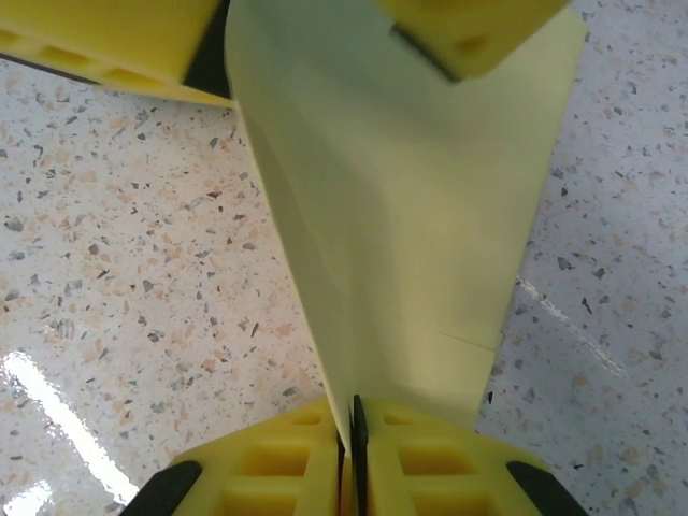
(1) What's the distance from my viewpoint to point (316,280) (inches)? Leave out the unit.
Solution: 4.1
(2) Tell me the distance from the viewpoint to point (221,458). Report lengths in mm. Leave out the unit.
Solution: 64
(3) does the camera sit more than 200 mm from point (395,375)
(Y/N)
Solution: N
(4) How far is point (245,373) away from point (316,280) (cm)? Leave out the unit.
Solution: 2.8
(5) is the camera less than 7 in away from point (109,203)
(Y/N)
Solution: Y
